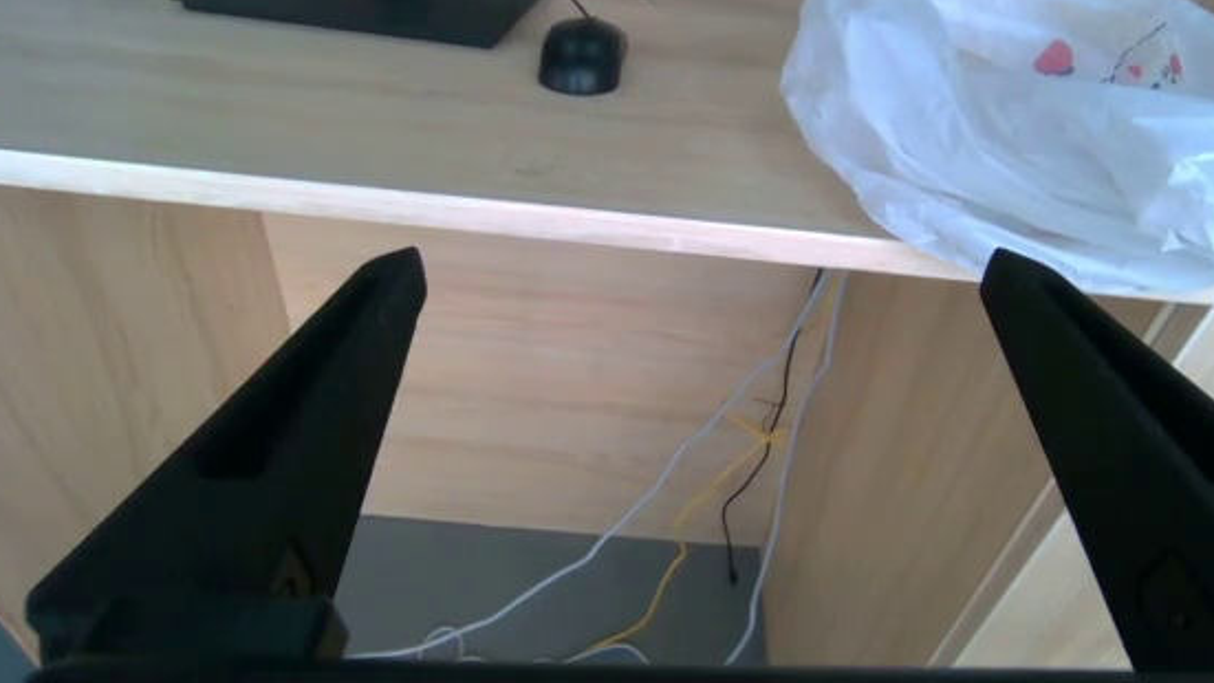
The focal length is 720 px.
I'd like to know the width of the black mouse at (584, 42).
roughly 1.9 inches
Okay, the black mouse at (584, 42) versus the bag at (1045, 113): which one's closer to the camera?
The bag, it seems.
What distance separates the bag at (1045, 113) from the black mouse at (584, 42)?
I'd say 10.1 inches.
